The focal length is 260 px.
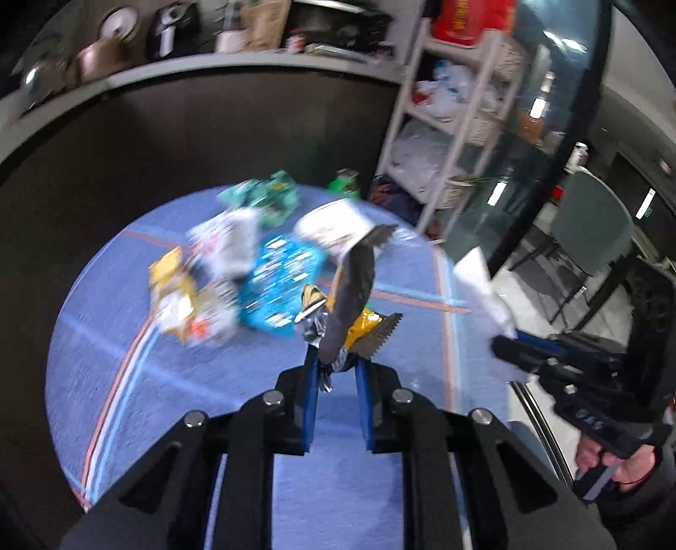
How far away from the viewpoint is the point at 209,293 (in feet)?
0.720

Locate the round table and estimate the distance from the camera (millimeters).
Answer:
(169,381), 190 millimeters

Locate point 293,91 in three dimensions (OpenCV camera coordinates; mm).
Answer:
(-179, -749, 818)

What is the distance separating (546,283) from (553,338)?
1.882 meters

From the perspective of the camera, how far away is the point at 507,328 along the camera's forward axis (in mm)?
159

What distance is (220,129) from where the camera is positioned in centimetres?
81.2

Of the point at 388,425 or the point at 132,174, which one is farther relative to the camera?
the point at 132,174

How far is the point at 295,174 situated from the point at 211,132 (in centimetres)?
45.1

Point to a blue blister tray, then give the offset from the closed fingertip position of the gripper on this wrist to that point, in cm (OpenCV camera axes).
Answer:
(279, 279), offset (-6.0, -3.6, 13.0)

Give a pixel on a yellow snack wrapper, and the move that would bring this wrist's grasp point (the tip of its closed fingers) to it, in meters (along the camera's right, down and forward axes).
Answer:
(355, 305), offset (0.006, -0.027, -0.049)

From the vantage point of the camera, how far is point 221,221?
9.87 inches

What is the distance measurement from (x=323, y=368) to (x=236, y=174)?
1.113 meters

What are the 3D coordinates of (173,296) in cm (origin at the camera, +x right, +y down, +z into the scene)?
(-15.6, 1.4, 21.0)

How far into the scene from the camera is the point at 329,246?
11.84 inches

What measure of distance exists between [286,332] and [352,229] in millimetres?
141

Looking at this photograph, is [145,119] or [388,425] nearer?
[388,425]

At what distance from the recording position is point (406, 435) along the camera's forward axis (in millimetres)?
66

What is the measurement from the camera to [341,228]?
0.304 metres

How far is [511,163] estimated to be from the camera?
2.417ft

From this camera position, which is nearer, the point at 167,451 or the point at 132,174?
the point at 167,451
